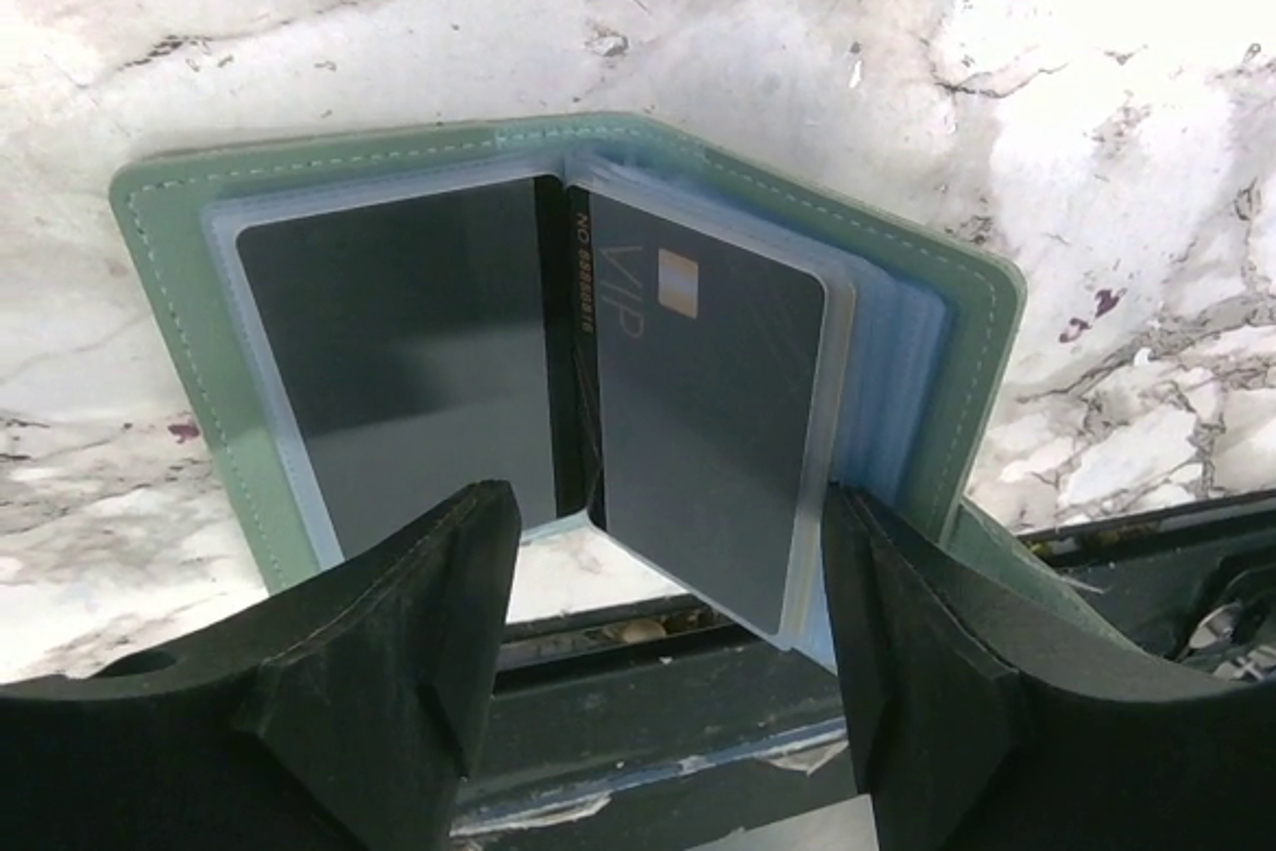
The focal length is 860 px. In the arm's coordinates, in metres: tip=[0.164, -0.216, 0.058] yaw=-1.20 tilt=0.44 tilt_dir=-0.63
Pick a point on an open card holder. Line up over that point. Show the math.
Open card holder: at (175, 302)
Spot straight below the gripper: (620, 415)
Gap right in the image ≈ -0.070 m
Gap up in the image ≈ 0.033 m
Image right, in the arm's axes = (cos(yaw), sin(yaw)) = (cos(-1.20), sin(-1.20)) = (0.362, -0.932)
Image up, in the arm's axes = (-sin(yaw), cos(yaw)) = (0.932, 0.362)
Move = gap right × image right + gap up × image up = -0.070 × (0.362, -0.932) + 0.033 × (0.932, 0.362) = (0.005, 0.077) m
New position = tip + move = (0.164, -0.216) + (0.005, 0.077) = (0.169, -0.139) m
Distance to move = √(0.005² + 0.077²) = 0.077 m
Lined up to begin with (within 0.02 m)? 0.077 ≥ 0.02, so no
